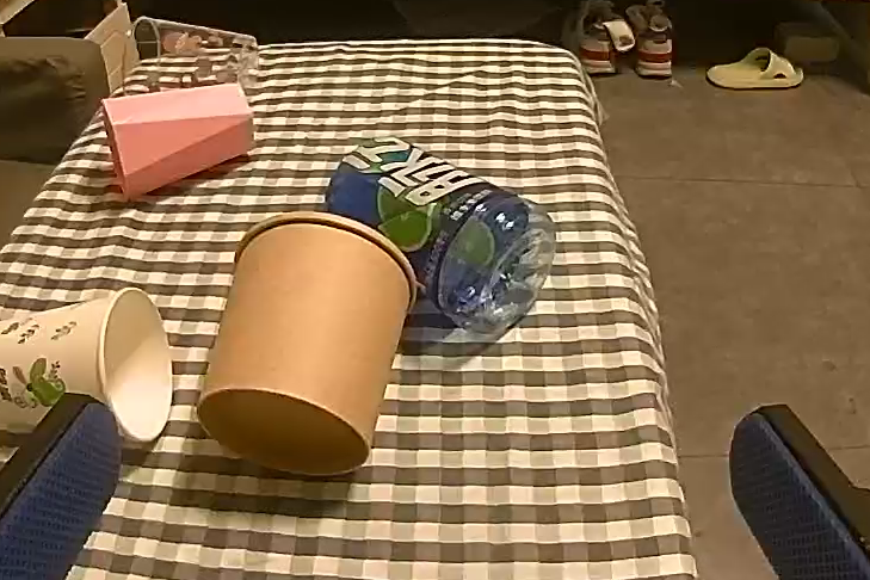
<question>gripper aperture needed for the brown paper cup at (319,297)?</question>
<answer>~7.3 centimeters</answer>
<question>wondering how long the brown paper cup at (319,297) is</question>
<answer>~11.3 centimeters</answer>
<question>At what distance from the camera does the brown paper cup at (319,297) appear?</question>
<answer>~29.1 centimeters</answer>
